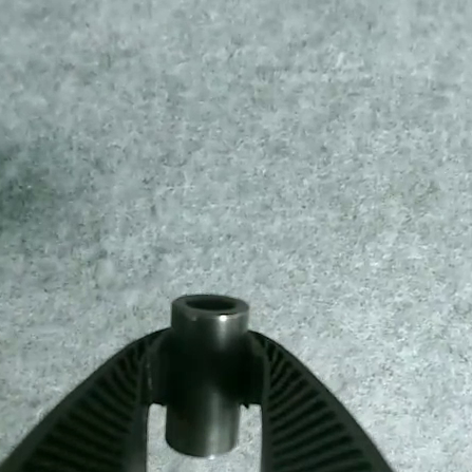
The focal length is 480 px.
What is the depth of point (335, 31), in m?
0.22
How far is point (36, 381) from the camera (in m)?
0.20
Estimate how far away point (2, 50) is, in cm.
19.3
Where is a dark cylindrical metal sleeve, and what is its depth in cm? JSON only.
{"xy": [207, 338], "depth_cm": 11.5}
